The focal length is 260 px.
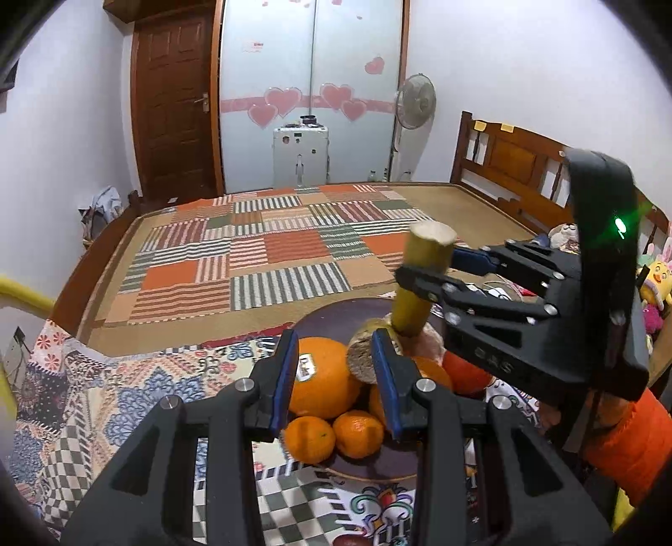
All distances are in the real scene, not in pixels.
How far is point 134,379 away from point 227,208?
0.928m

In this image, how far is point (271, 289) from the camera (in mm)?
614

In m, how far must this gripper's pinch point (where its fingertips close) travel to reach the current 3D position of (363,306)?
0.153

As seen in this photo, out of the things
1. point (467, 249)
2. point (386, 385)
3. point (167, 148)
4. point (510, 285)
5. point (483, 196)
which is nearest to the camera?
point (386, 385)

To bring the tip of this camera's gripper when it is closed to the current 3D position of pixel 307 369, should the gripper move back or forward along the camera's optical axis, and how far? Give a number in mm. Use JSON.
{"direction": "forward", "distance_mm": 33}

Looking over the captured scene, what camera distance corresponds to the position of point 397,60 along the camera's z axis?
1.615 metres

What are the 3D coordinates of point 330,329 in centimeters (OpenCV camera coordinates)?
(-0.7, 5.9, 26.1)

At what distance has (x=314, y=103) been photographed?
168.7 cm

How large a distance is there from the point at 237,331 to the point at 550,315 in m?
0.522

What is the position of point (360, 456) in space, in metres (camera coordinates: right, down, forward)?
(0.016, 0.127, 0.144)

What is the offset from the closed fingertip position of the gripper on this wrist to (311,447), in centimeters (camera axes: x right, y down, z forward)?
(-1.6, 7.4, 0.3)

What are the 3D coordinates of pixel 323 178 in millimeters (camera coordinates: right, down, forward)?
(-94, -632, 1673)

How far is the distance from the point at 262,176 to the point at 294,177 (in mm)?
413

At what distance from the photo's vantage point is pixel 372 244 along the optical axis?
0.814 meters

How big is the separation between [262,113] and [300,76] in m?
0.404

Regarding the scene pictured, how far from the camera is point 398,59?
160.6cm

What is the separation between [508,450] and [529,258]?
155mm

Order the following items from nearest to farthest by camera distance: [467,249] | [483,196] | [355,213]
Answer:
[467,249] → [355,213] → [483,196]

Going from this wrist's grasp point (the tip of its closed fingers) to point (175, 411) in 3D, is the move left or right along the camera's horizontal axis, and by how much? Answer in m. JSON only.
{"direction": "left", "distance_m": 0.050}

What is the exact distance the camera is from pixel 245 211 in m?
0.984

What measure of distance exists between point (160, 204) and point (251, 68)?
153.6cm

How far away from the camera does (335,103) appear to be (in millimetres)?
1725

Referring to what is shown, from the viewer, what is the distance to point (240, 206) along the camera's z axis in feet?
3.382

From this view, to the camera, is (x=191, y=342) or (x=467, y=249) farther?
(x=191, y=342)

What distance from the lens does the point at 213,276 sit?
64.2 cm

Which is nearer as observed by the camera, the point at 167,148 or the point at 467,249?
the point at 467,249

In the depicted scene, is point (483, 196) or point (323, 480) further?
point (483, 196)
